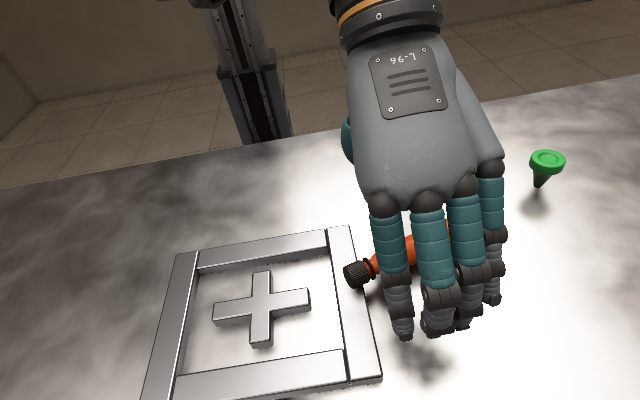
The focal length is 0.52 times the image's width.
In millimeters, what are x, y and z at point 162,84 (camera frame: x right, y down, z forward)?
(-1388, -1018, 3009)

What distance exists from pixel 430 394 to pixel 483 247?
105 millimetres

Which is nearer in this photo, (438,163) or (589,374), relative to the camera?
(438,163)

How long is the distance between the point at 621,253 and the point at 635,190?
8.0cm

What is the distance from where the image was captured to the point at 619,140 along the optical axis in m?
0.349

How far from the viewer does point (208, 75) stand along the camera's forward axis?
9.862 ft

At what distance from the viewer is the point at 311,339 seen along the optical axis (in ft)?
0.811

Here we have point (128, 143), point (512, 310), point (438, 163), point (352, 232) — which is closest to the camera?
point (438, 163)

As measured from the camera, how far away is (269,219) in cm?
34.0

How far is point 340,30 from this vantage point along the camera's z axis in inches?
7.63

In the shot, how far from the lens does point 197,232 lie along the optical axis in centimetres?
34.1

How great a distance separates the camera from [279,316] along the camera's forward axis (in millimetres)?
262

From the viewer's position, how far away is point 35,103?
3060 millimetres

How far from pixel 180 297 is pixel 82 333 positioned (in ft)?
0.284

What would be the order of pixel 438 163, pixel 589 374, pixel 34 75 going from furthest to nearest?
1. pixel 34 75
2. pixel 589 374
3. pixel 438 163

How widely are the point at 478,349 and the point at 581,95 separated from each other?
0.363 metres

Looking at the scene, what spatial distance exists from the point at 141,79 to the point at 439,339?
3464 mm

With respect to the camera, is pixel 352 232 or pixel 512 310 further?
pixel 352 232

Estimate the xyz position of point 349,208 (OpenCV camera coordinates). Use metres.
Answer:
(0.029, 0.008, 0.335)

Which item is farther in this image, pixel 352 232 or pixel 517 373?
pixel 352 232

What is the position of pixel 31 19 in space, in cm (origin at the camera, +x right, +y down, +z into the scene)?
(-223.0, -139.5, 263.9)

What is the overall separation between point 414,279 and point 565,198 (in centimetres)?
16.3

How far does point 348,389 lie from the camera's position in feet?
0.723
